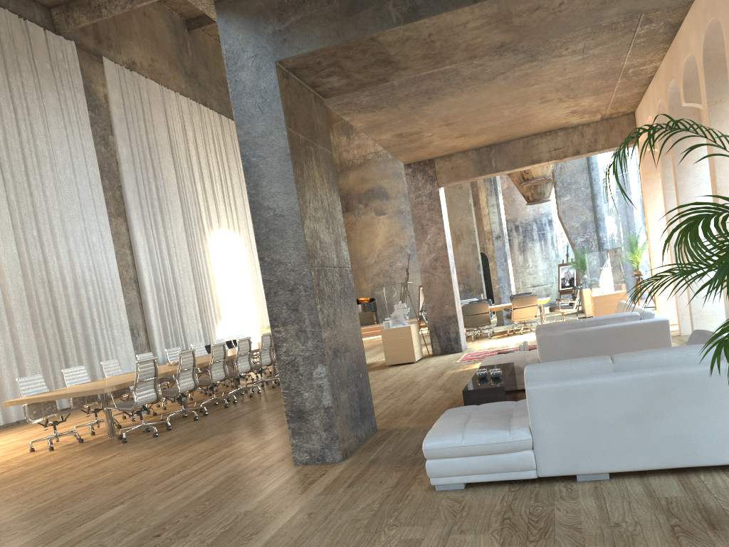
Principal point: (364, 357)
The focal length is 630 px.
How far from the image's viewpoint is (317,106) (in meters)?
5.81

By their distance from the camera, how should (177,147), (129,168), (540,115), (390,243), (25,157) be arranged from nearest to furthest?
(540,115)
(25,157)
(129,168)
(177,147)
(390,243)

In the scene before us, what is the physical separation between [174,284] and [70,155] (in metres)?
4.51

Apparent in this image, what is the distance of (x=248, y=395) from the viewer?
11.0 metres

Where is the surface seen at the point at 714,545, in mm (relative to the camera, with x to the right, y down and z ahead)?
(1512, 808, 2703)

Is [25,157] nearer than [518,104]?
No

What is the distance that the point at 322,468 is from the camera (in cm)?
511

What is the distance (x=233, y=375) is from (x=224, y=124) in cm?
1476

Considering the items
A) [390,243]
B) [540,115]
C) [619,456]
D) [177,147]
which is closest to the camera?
[619,456]

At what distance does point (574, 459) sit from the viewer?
377 centimetres

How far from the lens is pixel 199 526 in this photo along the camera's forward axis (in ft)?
13.5

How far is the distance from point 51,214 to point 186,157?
21.9ft

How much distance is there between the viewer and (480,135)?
10994 mm

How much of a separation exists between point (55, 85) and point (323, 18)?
12.5 metres

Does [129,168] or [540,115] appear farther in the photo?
[129,168]

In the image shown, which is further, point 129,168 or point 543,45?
point 129,168

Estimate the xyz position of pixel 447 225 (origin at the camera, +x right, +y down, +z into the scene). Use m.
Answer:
(1.69, -2.71, 12.77)

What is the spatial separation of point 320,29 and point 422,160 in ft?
25.3

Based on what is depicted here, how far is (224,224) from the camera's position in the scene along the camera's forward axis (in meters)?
21.4

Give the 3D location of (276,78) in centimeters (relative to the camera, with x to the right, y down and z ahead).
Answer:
(-70, -222, 497)

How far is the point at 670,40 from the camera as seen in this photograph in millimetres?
7676

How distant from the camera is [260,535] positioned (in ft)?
12.3

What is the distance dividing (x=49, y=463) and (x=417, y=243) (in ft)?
25.8
